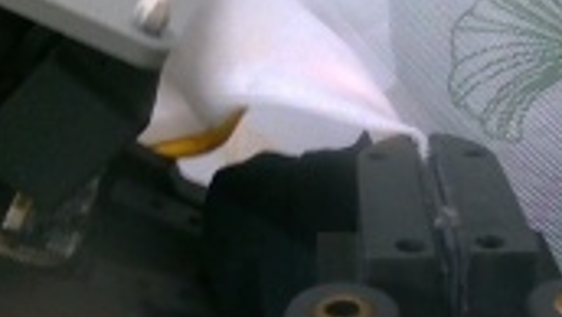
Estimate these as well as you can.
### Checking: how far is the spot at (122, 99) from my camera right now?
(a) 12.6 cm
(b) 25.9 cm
(a) 12.6 cm

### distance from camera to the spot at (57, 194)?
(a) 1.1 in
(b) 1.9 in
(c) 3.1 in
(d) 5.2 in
(d) 5.2 in

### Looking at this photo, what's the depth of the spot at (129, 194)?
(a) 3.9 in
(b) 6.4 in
(b) 6.4 in

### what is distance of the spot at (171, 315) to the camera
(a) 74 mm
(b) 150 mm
(b) 150 mm

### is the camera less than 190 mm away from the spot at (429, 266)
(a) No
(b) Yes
(b) Yes

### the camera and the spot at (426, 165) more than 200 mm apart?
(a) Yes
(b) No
(b) No

